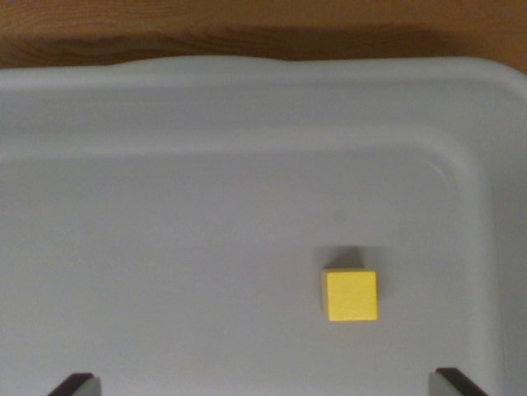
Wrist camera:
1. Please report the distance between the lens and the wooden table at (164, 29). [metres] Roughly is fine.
0.50 m
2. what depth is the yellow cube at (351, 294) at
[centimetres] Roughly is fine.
44 cm
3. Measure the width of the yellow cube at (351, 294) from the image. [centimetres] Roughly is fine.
5 cm
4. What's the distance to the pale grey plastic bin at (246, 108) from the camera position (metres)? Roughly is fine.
0.49 m
